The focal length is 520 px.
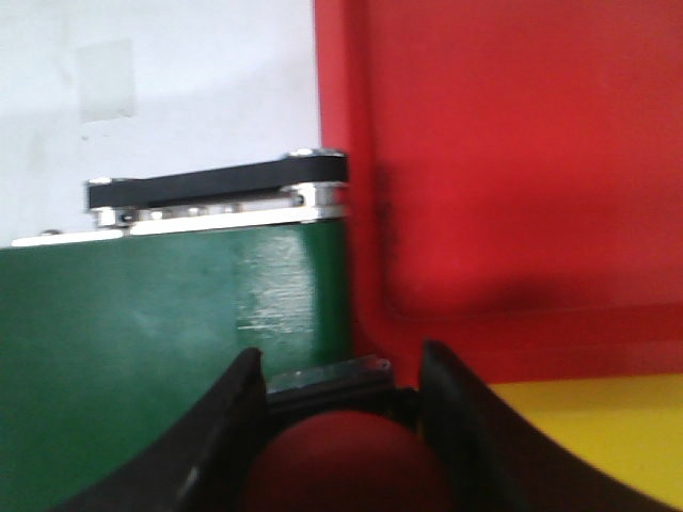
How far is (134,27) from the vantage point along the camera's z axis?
0.278 m

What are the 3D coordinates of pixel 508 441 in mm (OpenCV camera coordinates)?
(24, 28, 76)

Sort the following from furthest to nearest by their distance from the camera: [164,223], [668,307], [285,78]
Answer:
[285,78], [668,307], [164,223]

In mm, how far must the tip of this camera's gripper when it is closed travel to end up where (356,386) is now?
11

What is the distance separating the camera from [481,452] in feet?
0.243

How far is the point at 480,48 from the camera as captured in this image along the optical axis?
255 millimetres

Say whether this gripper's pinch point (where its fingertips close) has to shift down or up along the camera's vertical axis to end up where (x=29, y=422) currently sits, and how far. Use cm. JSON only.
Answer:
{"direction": "down", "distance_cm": 3.7}

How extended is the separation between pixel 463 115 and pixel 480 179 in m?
0.032

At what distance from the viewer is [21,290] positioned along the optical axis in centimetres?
20.5

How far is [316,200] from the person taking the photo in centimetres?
19.3

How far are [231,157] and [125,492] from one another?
0.219m

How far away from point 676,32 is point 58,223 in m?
0.317

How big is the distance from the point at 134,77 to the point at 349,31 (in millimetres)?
117

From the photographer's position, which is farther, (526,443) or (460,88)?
(460,88)

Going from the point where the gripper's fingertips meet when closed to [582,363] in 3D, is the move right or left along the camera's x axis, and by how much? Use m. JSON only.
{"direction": "right", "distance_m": 0.096}

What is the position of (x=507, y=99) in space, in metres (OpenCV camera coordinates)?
(0.081, -0.069, 0.252)

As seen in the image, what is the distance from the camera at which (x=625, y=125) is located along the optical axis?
24.6 centimetres

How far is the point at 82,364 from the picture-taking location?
201 millimetres

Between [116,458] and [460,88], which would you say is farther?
[460,88]

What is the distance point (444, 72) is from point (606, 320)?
0.136m

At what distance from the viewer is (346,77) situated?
235 mm

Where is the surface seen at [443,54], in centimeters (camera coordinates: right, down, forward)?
(5.1, -9.2, 25.7)

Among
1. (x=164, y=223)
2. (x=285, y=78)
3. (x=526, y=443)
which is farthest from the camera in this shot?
(x=285, y=78)

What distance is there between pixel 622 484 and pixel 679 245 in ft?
0.696

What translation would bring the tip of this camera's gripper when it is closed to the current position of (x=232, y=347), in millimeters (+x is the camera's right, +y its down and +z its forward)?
(-42, 6, 78)

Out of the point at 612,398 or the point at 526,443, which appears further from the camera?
the point at 612,398

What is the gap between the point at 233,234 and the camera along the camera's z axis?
0.637 feet
